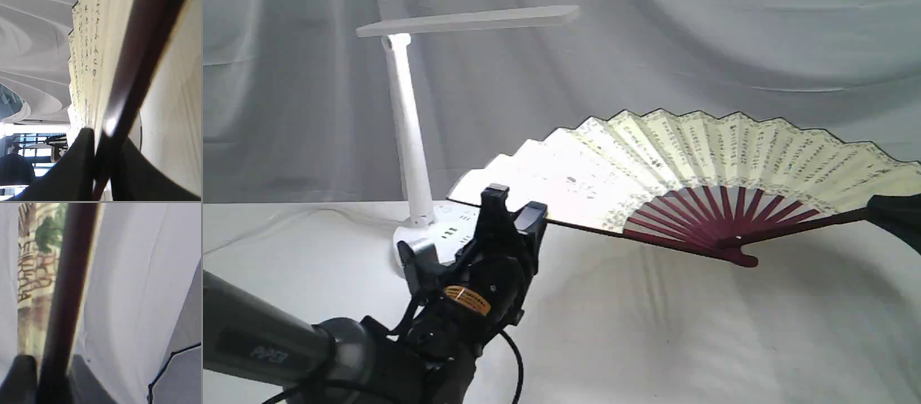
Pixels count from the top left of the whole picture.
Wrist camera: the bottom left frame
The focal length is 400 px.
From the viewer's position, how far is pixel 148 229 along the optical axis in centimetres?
142.4

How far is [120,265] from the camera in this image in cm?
147.9

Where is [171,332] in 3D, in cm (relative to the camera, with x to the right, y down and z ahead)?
(34.1, 14.1, 202.7)

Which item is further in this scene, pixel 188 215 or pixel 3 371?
pixel 3 371

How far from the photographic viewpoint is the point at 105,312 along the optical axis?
1.63 m

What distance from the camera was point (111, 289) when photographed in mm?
1544

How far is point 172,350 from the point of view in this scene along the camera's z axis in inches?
100.96

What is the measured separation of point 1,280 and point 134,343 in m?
0.77

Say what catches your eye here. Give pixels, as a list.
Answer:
- dark stick (67,285)

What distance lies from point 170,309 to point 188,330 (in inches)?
31.35

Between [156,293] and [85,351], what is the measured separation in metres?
0.39

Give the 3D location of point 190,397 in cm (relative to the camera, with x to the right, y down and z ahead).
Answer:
(48.2, 51.1, 229.3)

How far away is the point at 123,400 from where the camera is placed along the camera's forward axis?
7.226 ft

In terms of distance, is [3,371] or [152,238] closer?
[152,238]

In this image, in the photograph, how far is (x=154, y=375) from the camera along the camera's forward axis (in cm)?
224.8

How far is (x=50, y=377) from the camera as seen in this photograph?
0.327ft

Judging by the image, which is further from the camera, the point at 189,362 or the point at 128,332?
the point at 189,362

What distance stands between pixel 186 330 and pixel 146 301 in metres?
0.95
